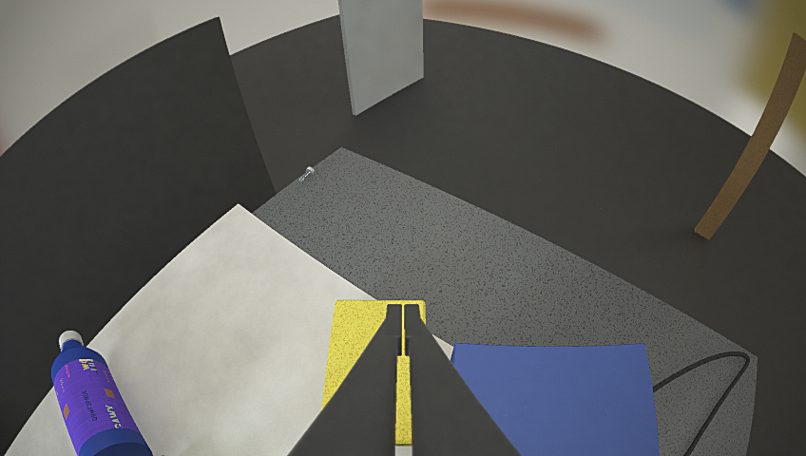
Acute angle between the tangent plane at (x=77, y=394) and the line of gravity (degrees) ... 69
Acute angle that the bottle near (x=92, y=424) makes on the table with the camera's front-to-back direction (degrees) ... 52
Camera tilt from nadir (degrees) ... 42
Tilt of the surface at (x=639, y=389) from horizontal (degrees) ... 0
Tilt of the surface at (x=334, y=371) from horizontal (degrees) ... 0
